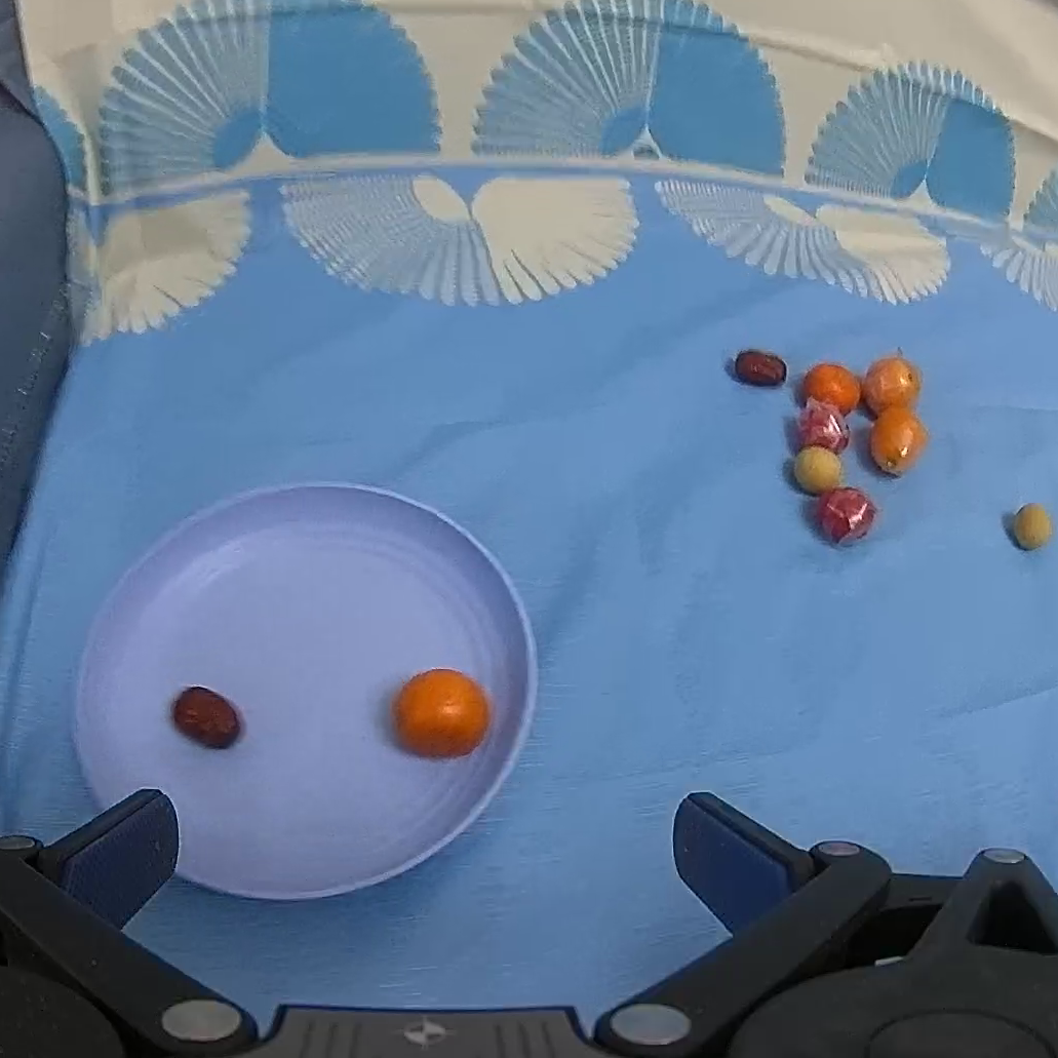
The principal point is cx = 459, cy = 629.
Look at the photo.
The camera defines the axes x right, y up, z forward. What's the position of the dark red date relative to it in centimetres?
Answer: (-9.5, -4.3, 30.8)
